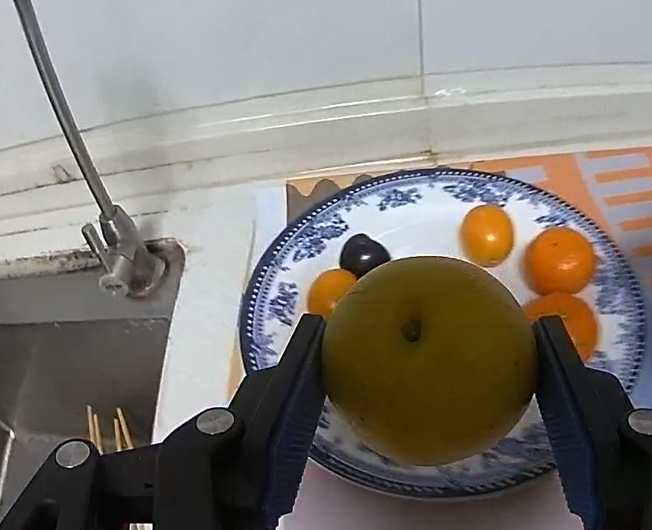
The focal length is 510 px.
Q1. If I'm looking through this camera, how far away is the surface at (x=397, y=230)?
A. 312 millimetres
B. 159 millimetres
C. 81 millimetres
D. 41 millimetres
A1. A

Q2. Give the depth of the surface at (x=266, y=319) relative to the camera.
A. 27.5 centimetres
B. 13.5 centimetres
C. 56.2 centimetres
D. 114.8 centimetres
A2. A

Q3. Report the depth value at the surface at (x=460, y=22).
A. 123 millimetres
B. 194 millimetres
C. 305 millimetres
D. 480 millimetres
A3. C

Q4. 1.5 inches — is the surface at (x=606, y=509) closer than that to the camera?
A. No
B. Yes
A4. A

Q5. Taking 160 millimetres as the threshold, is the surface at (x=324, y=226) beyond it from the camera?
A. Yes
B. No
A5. A

